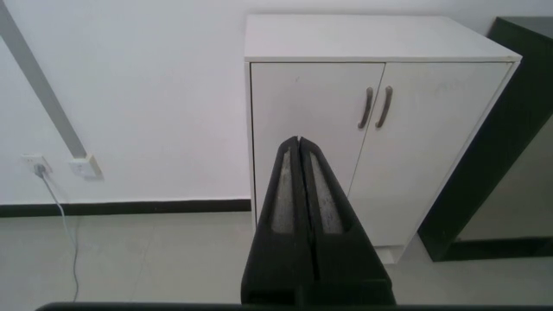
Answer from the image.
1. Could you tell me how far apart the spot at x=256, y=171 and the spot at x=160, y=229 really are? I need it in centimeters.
75.4 centimeters
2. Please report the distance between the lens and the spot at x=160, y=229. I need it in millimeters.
1277 millimeters
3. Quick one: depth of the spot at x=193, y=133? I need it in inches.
41.9 inches
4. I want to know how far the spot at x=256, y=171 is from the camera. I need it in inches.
29.9 inches
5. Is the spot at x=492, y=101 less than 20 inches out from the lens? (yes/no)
No
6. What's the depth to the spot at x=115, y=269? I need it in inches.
45.1 inches
